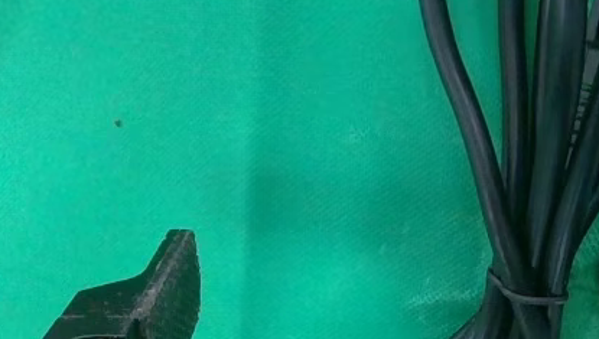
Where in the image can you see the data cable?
[541,150]

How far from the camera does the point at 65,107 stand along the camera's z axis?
0.224 m

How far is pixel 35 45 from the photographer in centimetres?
22.3

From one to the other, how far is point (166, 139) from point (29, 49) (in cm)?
5.6

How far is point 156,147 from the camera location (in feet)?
0.713

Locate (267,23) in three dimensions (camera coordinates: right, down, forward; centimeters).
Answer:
(-0.9, -4.4, 19.9)

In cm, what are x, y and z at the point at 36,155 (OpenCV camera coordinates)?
(-9.2, -0.5, 23.2)

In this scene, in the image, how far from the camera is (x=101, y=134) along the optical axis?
0.725 feet

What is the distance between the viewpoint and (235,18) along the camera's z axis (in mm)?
200

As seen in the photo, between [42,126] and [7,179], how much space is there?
0.028 m

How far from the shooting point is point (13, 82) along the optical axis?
23.0 centimetres

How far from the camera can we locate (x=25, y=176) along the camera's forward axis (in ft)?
0.776

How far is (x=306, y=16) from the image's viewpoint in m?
0.196
